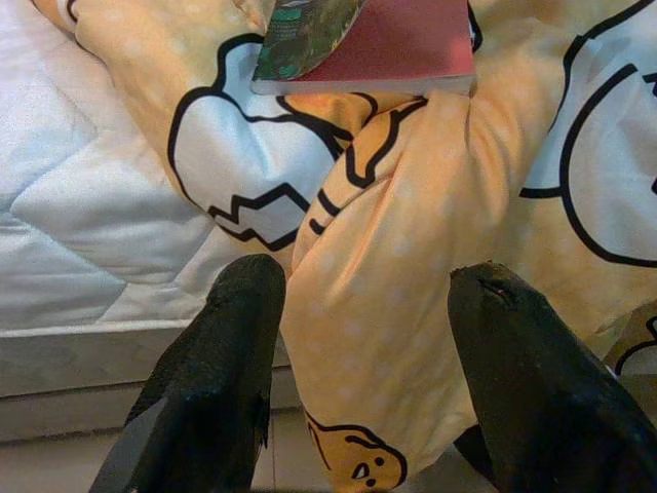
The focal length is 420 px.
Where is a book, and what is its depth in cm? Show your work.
Location: (391, 45)
Endpoints: (262, 47), (471, 47)
Span in pixels = 471 - 262 = 209 px
Physical span ≈ 13.5 cm
Depth = focal length × physical span / span in pixels = 420 × 13.5 / 209 = 27.1 cm
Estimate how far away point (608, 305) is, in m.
0.293
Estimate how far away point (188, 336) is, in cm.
7.0
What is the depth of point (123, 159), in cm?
27.8
